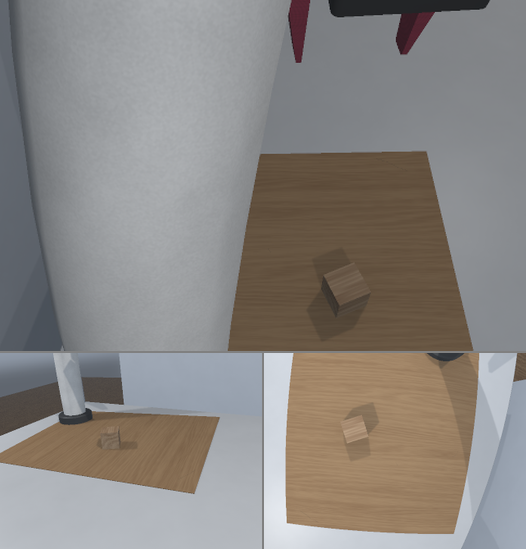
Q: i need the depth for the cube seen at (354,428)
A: 329 millimetres
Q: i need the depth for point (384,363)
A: 353 millimetres
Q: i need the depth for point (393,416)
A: 368 millimetres
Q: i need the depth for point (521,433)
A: 664 millimetres
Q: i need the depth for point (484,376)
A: 380 millimetres
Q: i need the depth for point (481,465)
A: 405 millimetres
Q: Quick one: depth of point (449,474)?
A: 397 millimetres
